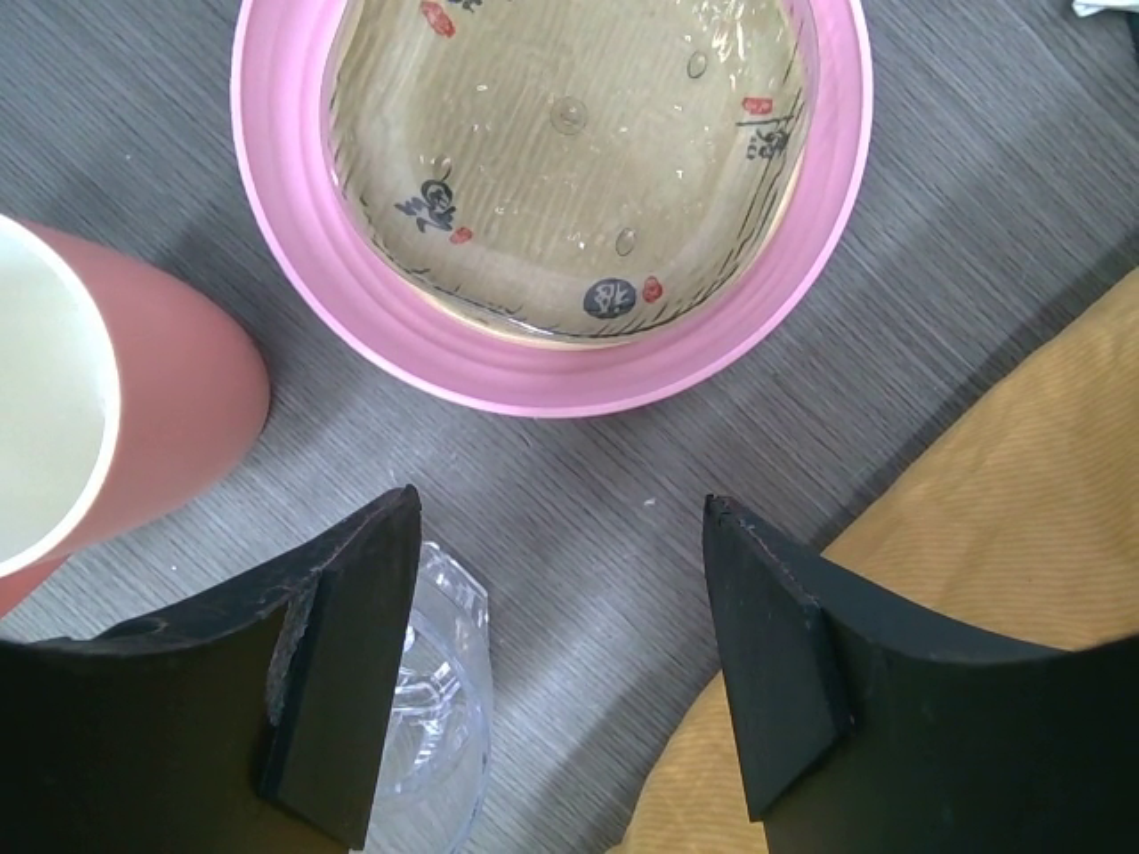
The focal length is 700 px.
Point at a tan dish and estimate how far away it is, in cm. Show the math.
Pixel: (572, 168)
Edges: (335, 173), (794, 173)
Apparent size = 794 − 335 = 459 px
Physical size ≈ 14.4 cm
Depth = focal length × physical size / apparent size = 700 × 14.4 / 459 = 22.0 cm
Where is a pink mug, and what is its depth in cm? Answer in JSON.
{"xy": [132, 386], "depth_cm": 14.8}
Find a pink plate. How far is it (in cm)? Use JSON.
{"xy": [476, 369], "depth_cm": 22.4}
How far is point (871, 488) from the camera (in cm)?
24.9
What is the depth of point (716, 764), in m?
0.21
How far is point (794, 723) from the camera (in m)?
0.09
